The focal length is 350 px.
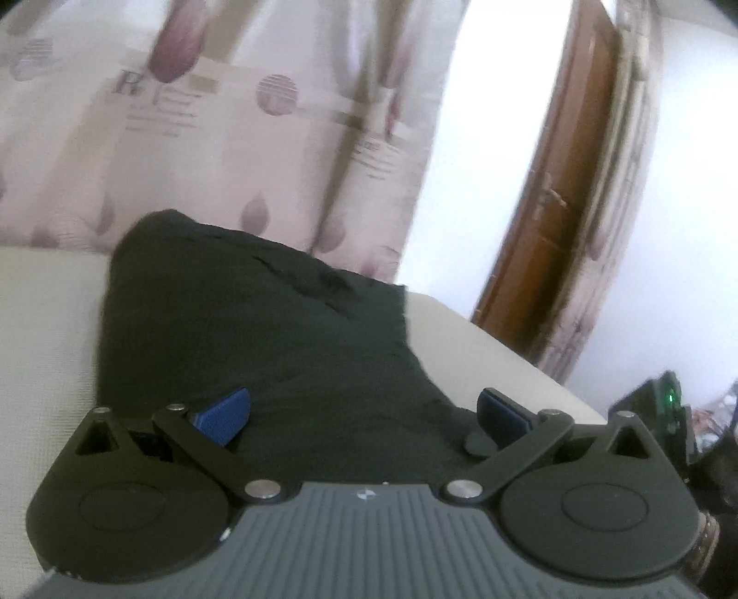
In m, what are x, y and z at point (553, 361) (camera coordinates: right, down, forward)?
(0.845, 0.226, 1.363)

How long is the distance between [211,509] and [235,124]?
58.8cm

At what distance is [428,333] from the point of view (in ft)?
2.191

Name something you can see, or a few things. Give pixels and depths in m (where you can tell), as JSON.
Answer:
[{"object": "brown wooden door", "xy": [554, 208], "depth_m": 1.101}, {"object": "dark garment", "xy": [258, 332]}, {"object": "curtain", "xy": [222, 138], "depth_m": 0.483}]

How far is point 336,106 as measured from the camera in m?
0.570

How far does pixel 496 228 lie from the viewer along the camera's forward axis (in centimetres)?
101.8

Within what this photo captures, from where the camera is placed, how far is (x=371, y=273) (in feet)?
2.694

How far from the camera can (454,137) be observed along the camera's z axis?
0.766 metres

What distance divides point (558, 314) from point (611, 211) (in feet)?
1.646

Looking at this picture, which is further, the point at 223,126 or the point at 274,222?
the point at 274,222

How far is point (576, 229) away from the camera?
1.238 m

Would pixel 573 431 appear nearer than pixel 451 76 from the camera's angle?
Yes

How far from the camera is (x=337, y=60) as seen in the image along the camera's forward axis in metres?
0.517

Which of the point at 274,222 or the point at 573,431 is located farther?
the point at 274,222

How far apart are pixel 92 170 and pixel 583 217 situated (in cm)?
156.8

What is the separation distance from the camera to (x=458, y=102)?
0.722 meters

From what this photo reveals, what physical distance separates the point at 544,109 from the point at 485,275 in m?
0.623

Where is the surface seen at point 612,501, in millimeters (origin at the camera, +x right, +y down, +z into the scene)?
(48, 37, 46)
